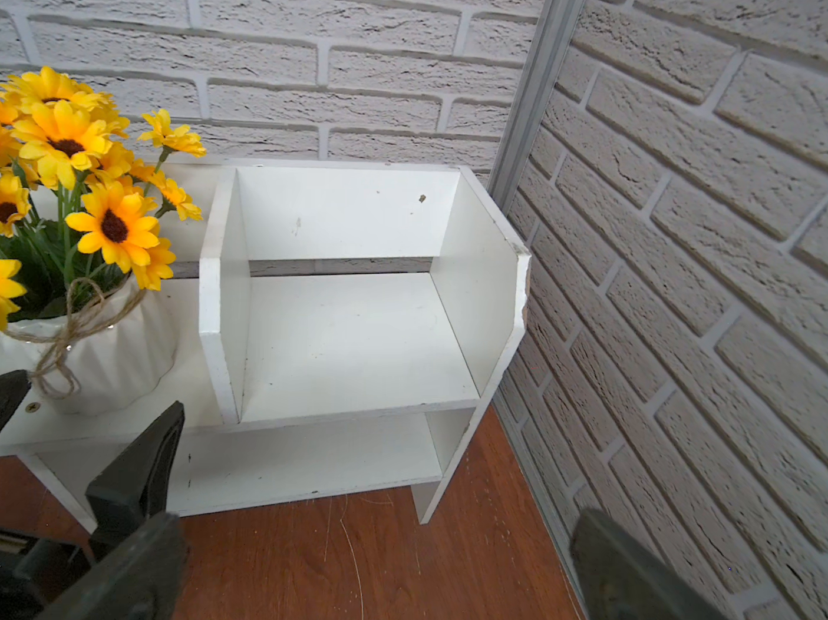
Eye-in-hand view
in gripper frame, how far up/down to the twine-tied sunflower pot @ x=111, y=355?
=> Down 4.3 centimeters
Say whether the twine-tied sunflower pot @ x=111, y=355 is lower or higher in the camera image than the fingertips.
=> Higher
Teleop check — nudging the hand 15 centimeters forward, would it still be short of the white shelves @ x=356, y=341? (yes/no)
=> Yes
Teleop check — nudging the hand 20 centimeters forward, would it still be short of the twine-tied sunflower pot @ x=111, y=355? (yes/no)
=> No
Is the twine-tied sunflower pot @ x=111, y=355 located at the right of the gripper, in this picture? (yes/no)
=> No
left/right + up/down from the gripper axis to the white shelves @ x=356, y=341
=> Left 2.8 centimeters, down 8.6 centimeters
